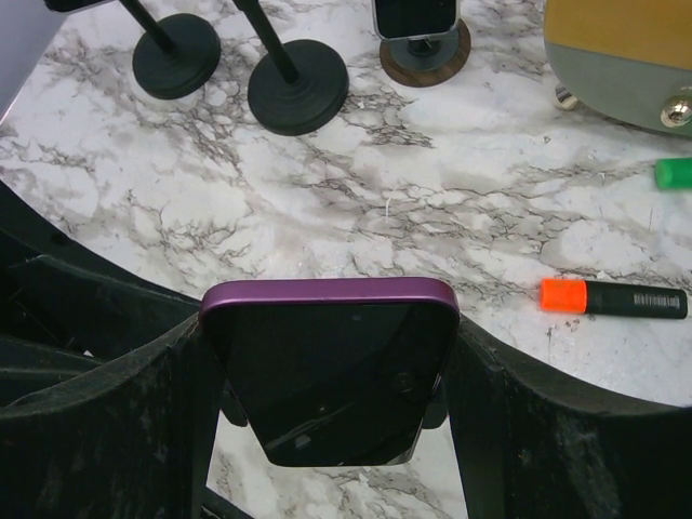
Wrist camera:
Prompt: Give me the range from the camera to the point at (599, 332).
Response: 0.342 m

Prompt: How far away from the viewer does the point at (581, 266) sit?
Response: 0.358 m

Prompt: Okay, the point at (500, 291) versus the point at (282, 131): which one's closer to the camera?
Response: the point at (500, 291)

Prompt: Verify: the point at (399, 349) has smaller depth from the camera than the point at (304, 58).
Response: yes

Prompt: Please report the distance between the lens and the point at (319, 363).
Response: 0.129 m

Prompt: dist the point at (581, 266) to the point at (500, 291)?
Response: 0.070 m

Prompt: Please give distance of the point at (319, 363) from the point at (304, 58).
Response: 0.411 m

